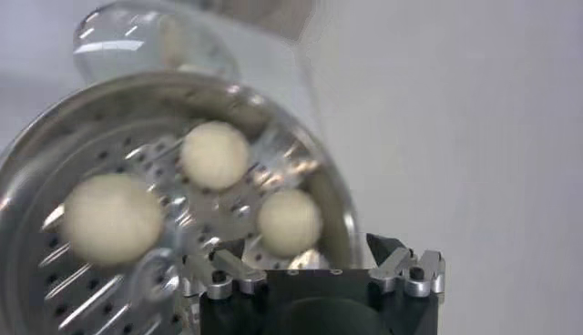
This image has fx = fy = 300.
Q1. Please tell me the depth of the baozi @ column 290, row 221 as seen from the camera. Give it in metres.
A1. Measured from the camera, the baozi @ column 290, row 221 is 0.322 metres away.

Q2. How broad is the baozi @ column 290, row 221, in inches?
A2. The estimated width of the baozi @ column 290, row 221 is 2.8 inches.

